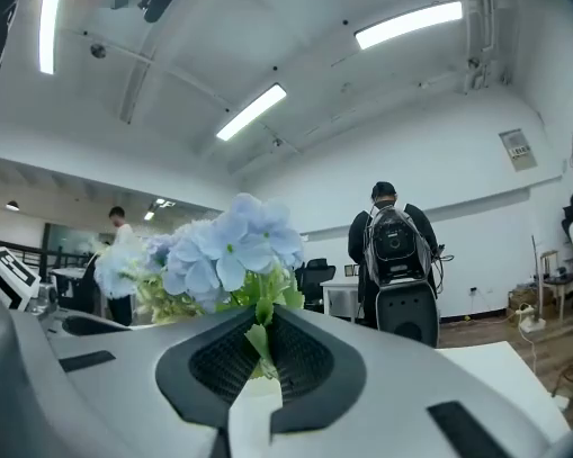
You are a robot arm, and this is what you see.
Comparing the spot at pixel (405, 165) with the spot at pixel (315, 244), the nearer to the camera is the spot at pixel (405, 165).
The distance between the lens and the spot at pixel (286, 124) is 260 cm.
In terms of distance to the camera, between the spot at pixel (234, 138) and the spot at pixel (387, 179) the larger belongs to the spot at pixel (234, 138).
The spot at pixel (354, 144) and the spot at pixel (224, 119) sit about 222 cm from each other.
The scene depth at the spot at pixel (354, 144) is 248 cm.
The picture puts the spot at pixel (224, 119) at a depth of 248 cm.
